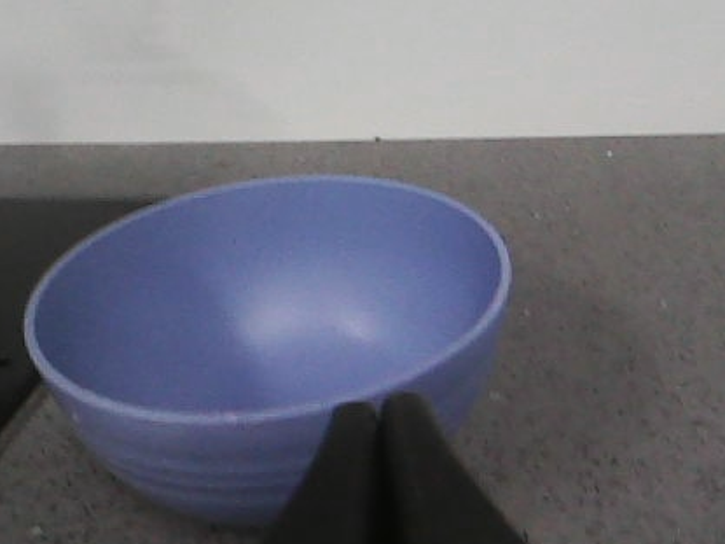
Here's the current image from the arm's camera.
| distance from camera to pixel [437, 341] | 0.307 m |
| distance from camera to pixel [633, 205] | 0.455 m |
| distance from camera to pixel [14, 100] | 0.590 m |
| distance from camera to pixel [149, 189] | 0.517 m |
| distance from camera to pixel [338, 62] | 0.548 m |
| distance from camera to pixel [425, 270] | 0.316 m |
